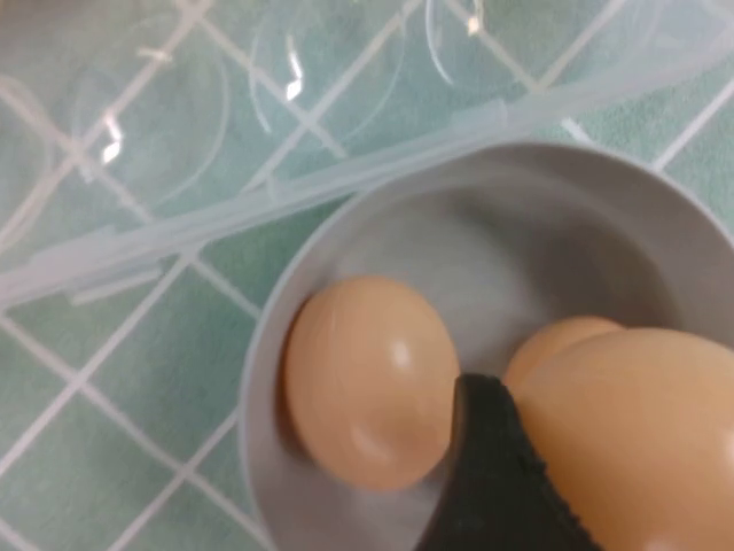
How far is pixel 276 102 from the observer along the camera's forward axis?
189 mm

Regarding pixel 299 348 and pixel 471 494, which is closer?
pixel 471 494

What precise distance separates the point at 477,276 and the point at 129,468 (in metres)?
0.111

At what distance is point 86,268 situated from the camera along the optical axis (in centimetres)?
19.2

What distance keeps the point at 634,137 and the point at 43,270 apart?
0.165 m

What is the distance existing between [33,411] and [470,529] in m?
0.161

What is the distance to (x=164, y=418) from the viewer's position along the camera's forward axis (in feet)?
0.641

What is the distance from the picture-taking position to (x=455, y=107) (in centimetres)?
19.0

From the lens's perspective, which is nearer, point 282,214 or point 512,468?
point 512,468

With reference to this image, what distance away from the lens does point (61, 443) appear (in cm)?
19.5

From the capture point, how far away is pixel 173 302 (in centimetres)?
19.3

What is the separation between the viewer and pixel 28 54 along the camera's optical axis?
7.35 inches

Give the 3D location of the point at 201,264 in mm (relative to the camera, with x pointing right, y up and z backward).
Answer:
(-46, 5, -192)

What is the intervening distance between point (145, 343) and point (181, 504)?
4.7 cm

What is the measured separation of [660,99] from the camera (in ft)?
0.621

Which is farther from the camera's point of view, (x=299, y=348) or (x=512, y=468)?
(x=299, y=348)

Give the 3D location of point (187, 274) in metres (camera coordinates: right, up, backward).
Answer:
(-0.050, 0.002, -0.192)

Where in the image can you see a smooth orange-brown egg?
[637,441]
